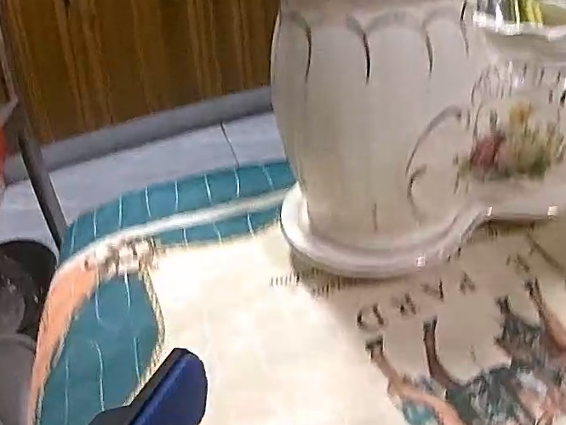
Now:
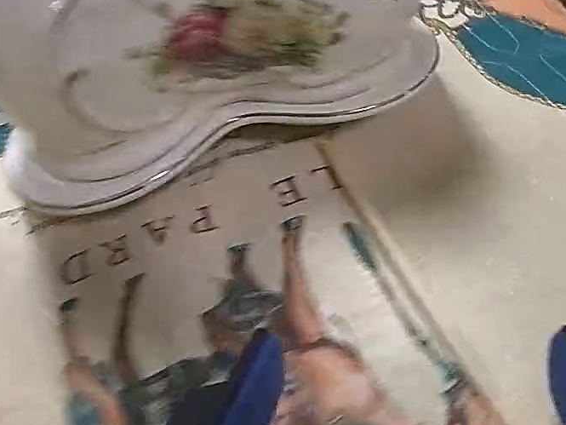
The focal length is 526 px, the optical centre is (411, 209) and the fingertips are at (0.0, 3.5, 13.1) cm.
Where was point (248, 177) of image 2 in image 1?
[487, 255]
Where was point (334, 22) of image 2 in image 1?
[561, 149]
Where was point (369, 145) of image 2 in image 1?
[561, 234]
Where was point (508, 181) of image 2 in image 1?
out of view
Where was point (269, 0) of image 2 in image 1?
[530, 132]
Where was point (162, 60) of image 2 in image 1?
[464, 168]
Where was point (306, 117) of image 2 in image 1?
[524, 215]
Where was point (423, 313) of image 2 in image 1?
out of view
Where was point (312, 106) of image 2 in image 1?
[528, 207]
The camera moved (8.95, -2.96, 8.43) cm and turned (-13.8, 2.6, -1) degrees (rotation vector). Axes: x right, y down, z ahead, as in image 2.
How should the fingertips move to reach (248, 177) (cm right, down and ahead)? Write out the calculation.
Same point in image 1: (487, 255)
Lens distortion: small
Corrected for the turn = (487, 255) rotated by (13.8, -2.6, 1) degrees = (463, 129)
Disparity in x = 463 - 248 = 215 px
Pixels from centre = 463 - 411 = 52 px
Depth = (focal length * move right - pixels from centre * move ahead) / disparity = (526 * 8.95 - 52 * 8.43) / 215 = (4707.7 - 438.36) / 215 = 4269.34 / 215 = 19.9 cm
Right of the camera: about -6.4 cm
Down from the camera: about -1.3 cm
Offset = (right, down, depth) - fingertips = (-6.4, -1.3, 19.9) - (0.0, 3.5, 13.1) = (-6.4, -4.8, 6.8) cm
If I closed now, would that point be between the fingertips? no
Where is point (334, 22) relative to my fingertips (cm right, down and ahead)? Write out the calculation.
Same point in image 1: (561, 149)
Lens distortion: small
Corrected for the turn = (561, 149) rotated by (13.8, -2.6, 1) degrees = (546, 19)
Disparity in x = 546 - 334 = 212 px
Pixels from centre = 546 - 411 = 135 px
Depth = (focal length * move right - pixels from centre * move ahead) / disparity = (526 * 8.95 - 135 * 8.43) / 212 = (4707.7 - 1138.05) / 212 = 3569.65 / 212 = 16.8 cm
Right of the camera: about -2.6 cm
Down from the camera: about -6.3 cm
Offset = (right, down, depth) - fingertips = (-2.6, -6.3, 16.8) - (0.0, 3.5, 13.1) = (-2.6, -9.8, 3.7) cm
If I closed now, would that point be between the fingertips? no
